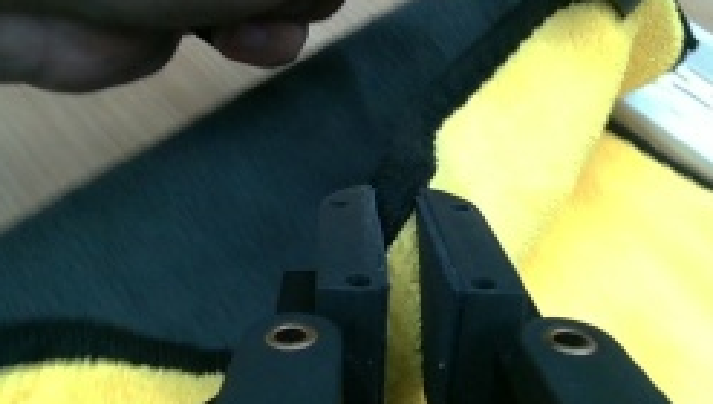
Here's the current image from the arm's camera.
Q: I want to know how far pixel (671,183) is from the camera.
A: 25.7 centimeters
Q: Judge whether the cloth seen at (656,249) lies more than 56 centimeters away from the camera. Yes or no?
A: no
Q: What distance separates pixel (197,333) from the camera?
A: 16.6 centimeters
